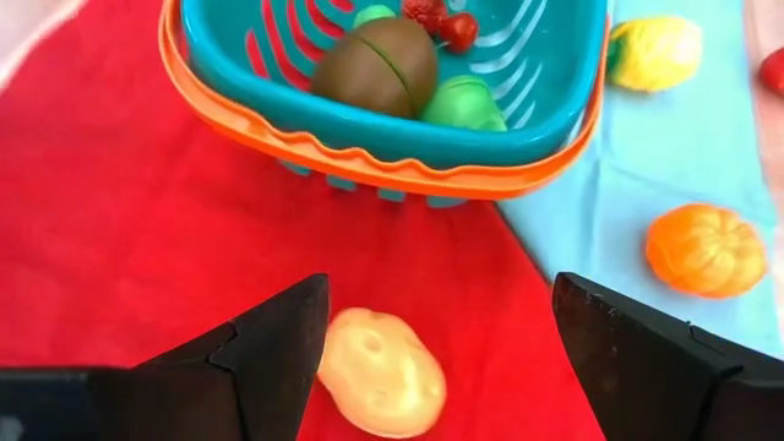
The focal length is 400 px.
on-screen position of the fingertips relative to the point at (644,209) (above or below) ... below
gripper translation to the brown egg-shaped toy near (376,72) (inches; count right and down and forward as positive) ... (-0.7, -2.3, +3.5)
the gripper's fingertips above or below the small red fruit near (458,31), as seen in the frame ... below
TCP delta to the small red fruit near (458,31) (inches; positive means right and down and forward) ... (+1.2, -3.4, +7.5)
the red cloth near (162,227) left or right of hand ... left
